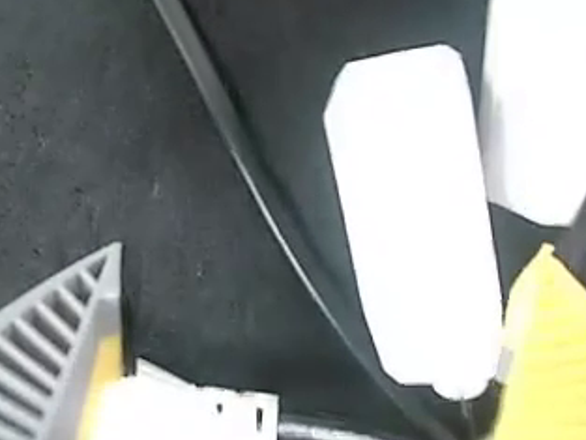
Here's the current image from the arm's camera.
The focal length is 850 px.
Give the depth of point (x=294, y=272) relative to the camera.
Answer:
0.162 m
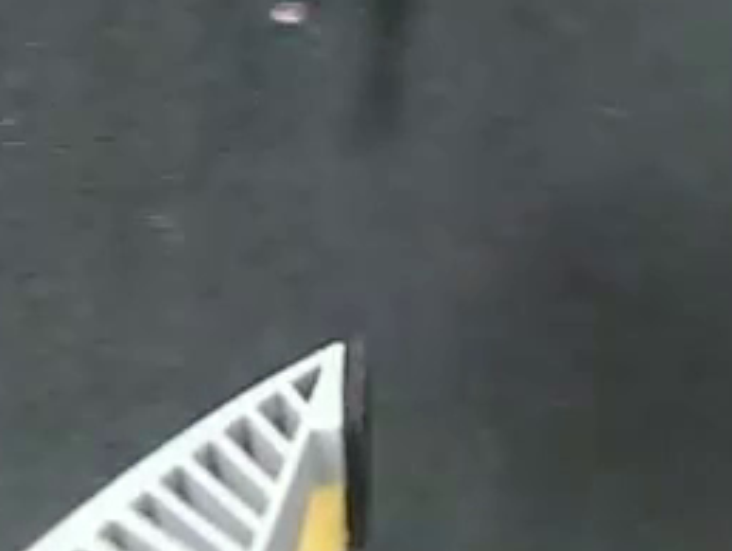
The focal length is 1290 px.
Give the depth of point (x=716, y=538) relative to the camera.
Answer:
0.210 m
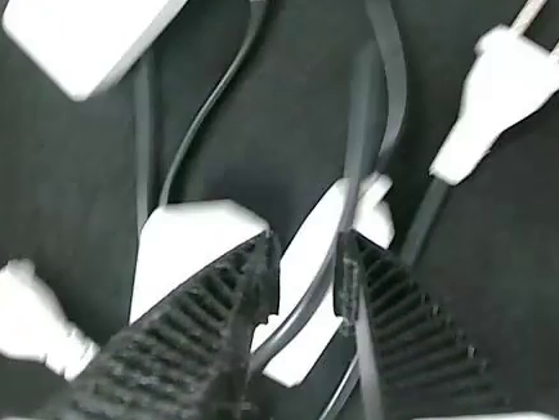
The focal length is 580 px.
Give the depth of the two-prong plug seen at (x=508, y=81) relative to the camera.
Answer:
0.147 m
